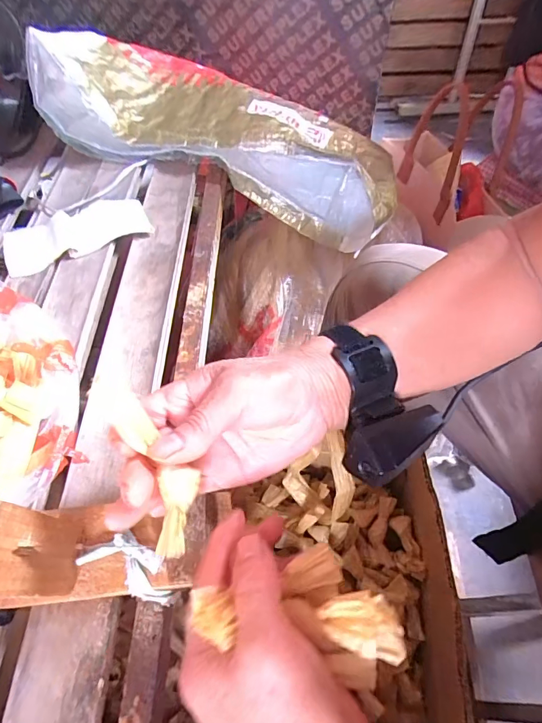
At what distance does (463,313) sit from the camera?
0.947 feet

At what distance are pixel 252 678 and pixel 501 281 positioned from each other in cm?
27.9

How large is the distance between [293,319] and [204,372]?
378mm

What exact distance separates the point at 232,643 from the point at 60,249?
1.422 ft

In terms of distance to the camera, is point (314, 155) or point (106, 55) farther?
point (106, 55)

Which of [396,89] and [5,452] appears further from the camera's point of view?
[396,89]

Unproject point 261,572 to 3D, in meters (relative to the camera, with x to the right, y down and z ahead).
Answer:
(-0.005, 0.107, 0.214)

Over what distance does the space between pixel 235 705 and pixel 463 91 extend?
188.5 cm

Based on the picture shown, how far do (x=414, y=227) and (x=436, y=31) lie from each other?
123.7cm

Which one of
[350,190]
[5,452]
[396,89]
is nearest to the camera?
[5,452]

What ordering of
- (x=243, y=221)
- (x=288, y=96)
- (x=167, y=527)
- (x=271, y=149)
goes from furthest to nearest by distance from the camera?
(x=288, y=96)
(x=243, y=221)
(x=271, y=149)
(x=167, y=527)

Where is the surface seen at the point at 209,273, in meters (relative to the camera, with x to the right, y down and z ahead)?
(-0.068, -0.098, 0.470)

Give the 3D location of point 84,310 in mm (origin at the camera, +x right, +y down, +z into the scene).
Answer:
(-188, -52, 429)

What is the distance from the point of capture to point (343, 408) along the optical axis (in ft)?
0.90

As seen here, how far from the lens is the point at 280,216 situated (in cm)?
59.0

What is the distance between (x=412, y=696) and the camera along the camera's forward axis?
422 mm

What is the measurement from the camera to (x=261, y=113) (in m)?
0.60

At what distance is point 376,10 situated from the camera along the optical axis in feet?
3.46

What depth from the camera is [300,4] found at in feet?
3.31

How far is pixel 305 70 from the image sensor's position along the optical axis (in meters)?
1.11

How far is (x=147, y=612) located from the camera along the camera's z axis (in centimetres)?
29.1

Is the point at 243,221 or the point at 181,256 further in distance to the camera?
the point at 243,221

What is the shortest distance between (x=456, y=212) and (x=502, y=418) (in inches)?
24.62
